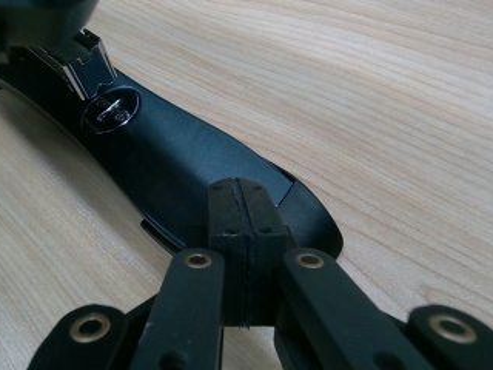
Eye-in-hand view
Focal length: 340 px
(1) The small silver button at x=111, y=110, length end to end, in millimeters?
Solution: About 26 millimeters
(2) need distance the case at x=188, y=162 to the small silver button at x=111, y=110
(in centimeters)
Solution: About 4.5 centimeters
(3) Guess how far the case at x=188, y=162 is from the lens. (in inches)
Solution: About 5.2 inches
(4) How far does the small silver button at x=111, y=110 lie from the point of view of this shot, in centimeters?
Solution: About 14.6 centimeters
